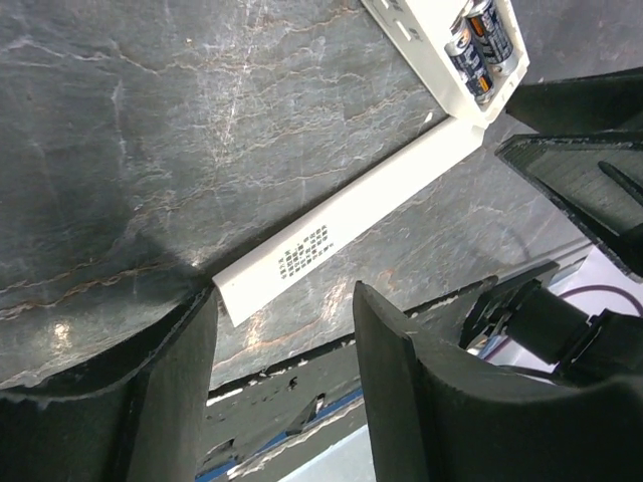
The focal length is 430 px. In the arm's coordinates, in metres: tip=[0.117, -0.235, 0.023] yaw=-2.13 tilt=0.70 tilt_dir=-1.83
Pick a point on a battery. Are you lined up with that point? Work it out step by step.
Battery: at (485, 39)
Spot straight below the gripper: (260, 277)
Offset right in the picture ≈ 0.078 m
Offset up in the picture ≈ 0.073 m
Picture right, in the arm's axes = (cos(yaw), sin(yaw)) = (cos(-2.13), sin(-2.13)) = (-0.531, -0.848)
Picture up, in the arm's axes = (-sin(yaw), cos(yaw)) = (0.848, -0.531)
Move = offset right × picture right + offset up × picture up = 0.078 × (-0.531, -0.848) + 0.073 × (0.848, -0.531) = (0.020, -0.105) m
Goal = tip + move = (0.117, -0.235) + (0.020, -0.105) = (0.137, -0.340) m
Distance to move = √(0.020² + (-0.105)²) = 0.107 m
Lined up (within 0.02 m)? 0.107 ≥ 0.02, so no
